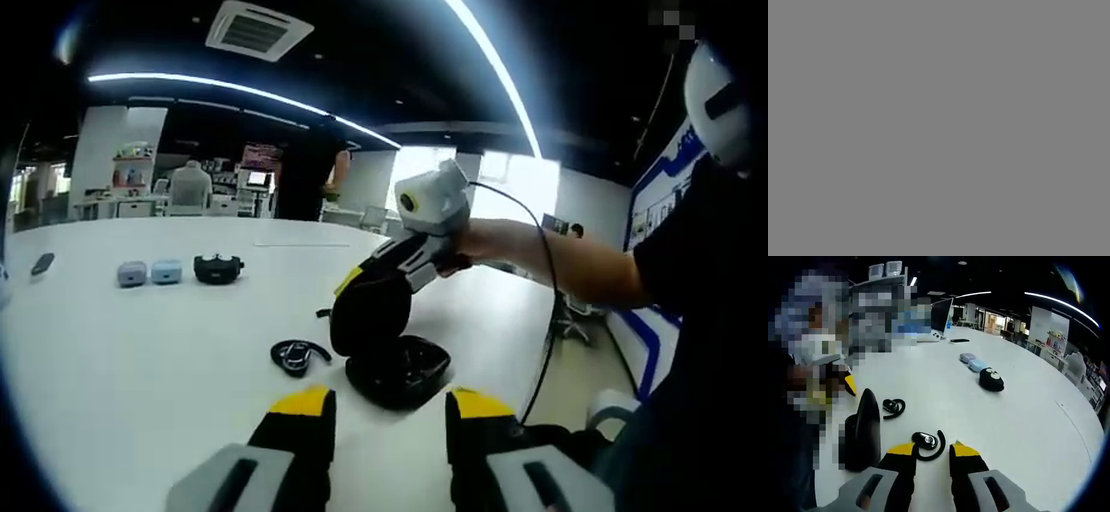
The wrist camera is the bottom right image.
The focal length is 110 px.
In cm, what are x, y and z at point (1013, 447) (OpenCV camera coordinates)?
(11.3, 8.3, 11.9)

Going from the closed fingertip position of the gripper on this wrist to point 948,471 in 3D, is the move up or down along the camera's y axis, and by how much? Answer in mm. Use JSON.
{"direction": "down", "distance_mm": 37}

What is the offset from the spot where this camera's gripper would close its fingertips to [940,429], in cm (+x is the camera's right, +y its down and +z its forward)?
(-0.3, -0.1, 2.6)

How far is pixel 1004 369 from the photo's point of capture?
31.7cm

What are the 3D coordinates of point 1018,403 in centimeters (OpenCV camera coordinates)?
(17.5, 2.7, 19.2)

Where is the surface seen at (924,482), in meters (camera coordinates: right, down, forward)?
(-0.012, 0.101, 0.093)

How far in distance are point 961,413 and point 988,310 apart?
6.009m

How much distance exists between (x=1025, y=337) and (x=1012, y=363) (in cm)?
506.6

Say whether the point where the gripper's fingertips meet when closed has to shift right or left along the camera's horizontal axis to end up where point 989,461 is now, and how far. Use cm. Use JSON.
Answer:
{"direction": "right", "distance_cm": 5.7}

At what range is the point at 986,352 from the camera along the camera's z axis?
44.6cm

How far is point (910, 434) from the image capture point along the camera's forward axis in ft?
0.477

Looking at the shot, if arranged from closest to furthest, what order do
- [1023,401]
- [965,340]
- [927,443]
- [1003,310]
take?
[927,443] → [1023,401] → [965,340] → [1003,310]

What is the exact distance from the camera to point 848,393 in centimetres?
21.3

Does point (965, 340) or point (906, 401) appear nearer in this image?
point (906, 401)

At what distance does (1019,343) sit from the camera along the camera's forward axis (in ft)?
11.663

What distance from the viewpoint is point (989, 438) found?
0.450ft

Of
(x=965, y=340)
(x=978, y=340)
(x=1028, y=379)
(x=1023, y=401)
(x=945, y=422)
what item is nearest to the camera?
(x=945, y=422)

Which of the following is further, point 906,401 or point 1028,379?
point 1028,379

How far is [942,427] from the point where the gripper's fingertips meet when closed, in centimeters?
2.9

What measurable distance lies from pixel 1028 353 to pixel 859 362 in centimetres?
103.1

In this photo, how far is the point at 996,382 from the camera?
8.05 inches

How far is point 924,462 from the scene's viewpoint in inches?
4.48

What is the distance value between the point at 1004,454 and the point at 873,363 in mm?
423

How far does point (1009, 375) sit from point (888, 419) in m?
0.331

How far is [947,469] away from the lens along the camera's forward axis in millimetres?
107

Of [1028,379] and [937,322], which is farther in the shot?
[937,322]
